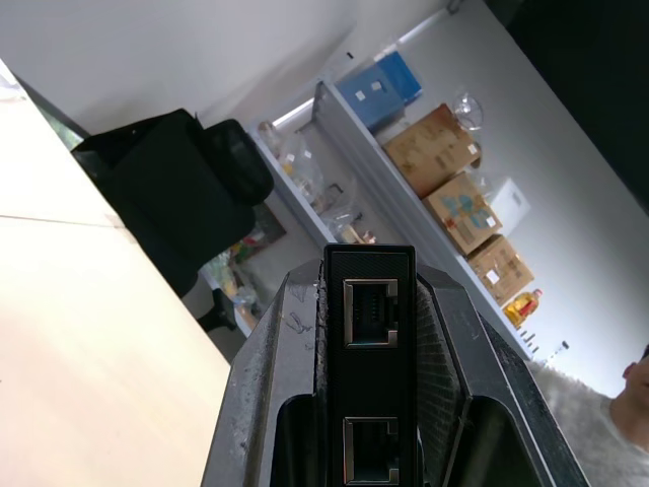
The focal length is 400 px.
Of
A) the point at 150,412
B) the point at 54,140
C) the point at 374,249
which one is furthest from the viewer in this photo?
the point at 54,140

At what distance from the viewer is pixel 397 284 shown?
8.3 cm

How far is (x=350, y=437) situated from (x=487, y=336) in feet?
0.110

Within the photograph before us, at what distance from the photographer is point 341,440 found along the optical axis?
78 mm

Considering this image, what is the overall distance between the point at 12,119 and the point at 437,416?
0.623 metres

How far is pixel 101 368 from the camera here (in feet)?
1.061

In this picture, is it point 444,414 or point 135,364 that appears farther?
point 135,364

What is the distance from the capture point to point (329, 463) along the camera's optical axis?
0.078 meters

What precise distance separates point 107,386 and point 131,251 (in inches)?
11.96

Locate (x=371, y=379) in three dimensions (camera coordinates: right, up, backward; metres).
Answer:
(0.009, -0.027, -0.079)

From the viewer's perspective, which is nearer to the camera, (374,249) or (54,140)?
(374,249)

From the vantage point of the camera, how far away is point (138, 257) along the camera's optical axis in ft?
1.922

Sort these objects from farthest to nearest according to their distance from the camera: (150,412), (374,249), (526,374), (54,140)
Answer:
(54,140) → (150,412) → (374,249) → (526,374)

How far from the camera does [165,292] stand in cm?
59.9

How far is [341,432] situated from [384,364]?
16 mm

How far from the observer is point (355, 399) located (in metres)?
0.079

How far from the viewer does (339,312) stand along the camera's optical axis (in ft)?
0.269

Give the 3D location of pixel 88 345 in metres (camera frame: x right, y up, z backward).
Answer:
(-0.196, -0.085, -0.327)

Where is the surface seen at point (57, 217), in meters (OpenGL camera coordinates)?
(-0.292, 0.028, -0.431)

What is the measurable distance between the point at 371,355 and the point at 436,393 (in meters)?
0.015

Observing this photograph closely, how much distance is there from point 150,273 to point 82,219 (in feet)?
0.435

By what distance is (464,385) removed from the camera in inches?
2.37
